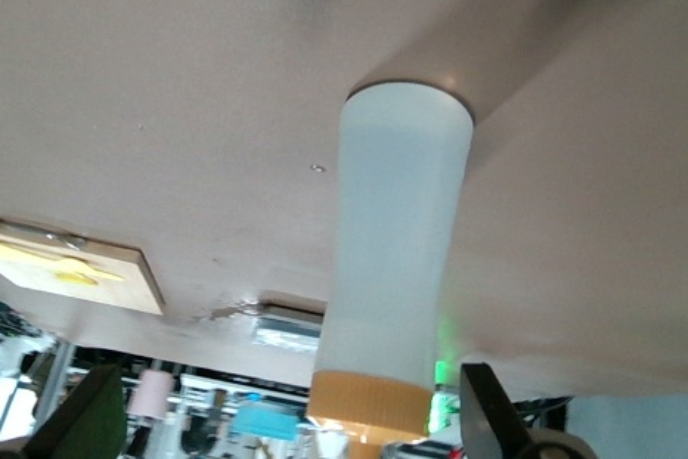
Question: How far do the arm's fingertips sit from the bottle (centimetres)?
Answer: Around 10.2 cm.

